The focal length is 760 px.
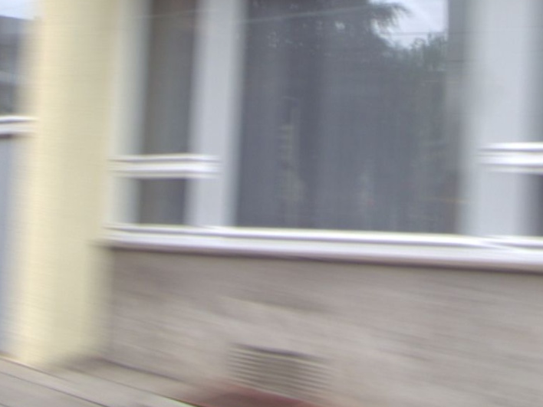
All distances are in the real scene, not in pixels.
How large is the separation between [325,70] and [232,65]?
0.78 m

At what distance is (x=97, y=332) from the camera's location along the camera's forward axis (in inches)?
262

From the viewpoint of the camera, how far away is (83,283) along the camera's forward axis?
6565 millimetres

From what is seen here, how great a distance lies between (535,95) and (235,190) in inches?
101

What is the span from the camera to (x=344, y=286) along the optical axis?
5.34 metres

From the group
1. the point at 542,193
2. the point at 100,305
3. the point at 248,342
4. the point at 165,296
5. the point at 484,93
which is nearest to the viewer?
the point at 542,193

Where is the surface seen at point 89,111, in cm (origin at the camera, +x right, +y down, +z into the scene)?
(-157, -76, 661)

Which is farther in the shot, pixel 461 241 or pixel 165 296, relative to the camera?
pixel 165 296

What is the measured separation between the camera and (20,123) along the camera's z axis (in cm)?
731

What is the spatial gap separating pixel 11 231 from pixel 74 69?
143 centimetres

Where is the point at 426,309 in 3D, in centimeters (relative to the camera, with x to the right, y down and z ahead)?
(104, 68, 499)

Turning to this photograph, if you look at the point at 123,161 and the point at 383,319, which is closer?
the point at 383,319

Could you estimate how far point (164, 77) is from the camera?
7145 millimetres

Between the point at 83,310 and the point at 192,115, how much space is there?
1.93 m

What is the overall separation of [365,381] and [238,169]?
220 cm

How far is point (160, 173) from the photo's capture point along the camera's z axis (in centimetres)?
657

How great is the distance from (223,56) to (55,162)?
162 centimetres

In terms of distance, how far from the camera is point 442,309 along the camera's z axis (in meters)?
4.94

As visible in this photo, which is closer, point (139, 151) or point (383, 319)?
point (383, 319)

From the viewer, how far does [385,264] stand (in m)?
5.35

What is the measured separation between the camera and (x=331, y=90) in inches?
241

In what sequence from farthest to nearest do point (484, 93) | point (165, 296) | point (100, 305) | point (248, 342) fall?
point (100, 305)
point (165, 296)
point (248, 342)
point (484, 93)

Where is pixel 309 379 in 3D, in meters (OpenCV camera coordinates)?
(0.28, 1.22, 5.42)
